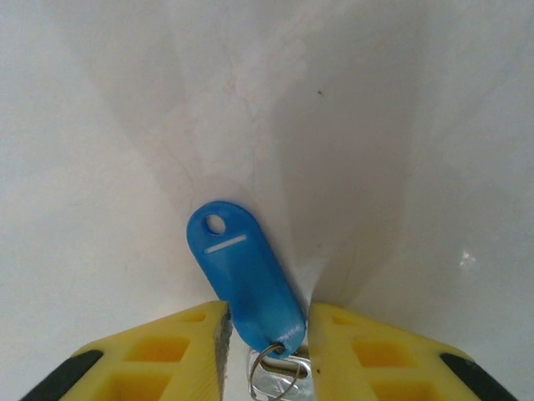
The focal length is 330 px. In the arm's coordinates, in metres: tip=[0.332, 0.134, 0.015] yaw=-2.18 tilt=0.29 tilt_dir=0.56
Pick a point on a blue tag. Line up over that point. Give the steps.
Blue tag: at (234, 255)
Spot straight below the gripper: (270, 317)
Gap right in the image: about -0.009 m
Gap up in the image: about 0.020 m
Image right, in the arm's axes = (cos(yaw), sin(yaw)) = (cos(-2.18), sin(-2.18)) = (-0.572, -0.820)
Image up, in the arm's axes = (-sin(yaw), cos(yaw)) = (0.820, -0.572)
Move = gap right * image right + gap up * image up = -0.009 * (-0.572, -0.820) + 0.020 * (0.820, -0.572) = (0.022, -0.004) m
New position = tip + move = (0.332, 0.134) + (0.022, -0.004) = (0.354, 0.130) m
Distance to move = sqrt(0.022^2 + (-0.004)^2) = 0.022 m
Lined up before moving (within 0.02 m)? 0.022 >= 0.02, so no
